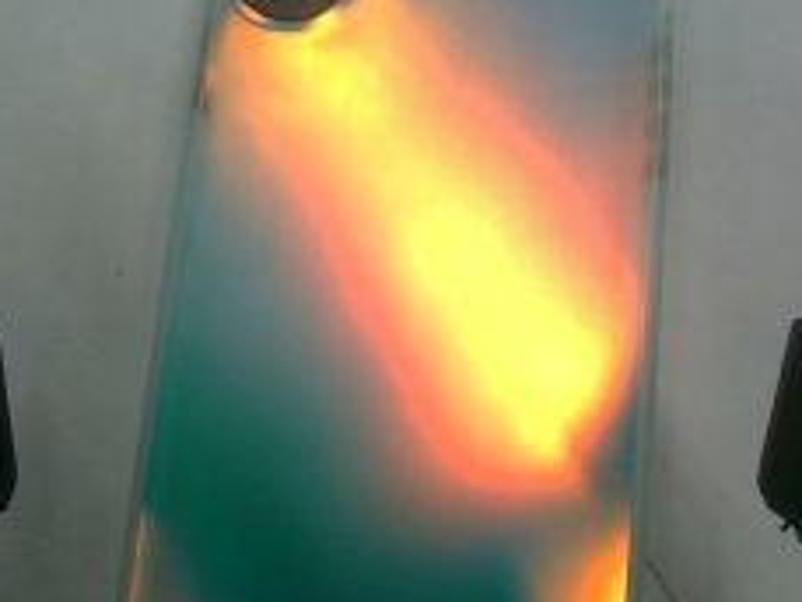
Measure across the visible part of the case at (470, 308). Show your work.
Actual span ≈ 7.8 cm
Opposite edges: (167, 292), (653, 318)
Span in pixels = √((653 − 167)² + (318 − 292)²) = 487 px
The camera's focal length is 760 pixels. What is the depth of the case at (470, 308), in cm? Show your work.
Depth = focal length × actual span / span in pixels = 760 × 7.8 / 487 = 12.2 cm
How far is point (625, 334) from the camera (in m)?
0.12
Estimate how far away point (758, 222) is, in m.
0.12
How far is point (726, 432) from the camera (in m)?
0.12
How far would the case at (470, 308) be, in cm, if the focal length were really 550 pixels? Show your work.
Depth = focal length × actual span / span in pixels = 550 × 7.8 / 487 = 8.8 cm
